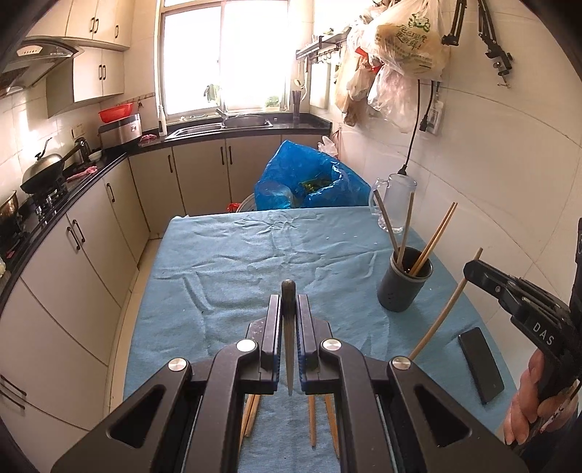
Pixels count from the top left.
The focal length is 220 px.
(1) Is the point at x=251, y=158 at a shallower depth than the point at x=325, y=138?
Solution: No
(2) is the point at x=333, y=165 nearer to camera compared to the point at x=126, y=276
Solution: Yes
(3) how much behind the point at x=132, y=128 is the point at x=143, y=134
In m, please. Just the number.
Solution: 0.413
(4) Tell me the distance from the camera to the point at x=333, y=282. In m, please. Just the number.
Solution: 0.436
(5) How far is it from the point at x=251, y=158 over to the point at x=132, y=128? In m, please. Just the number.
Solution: 0.894
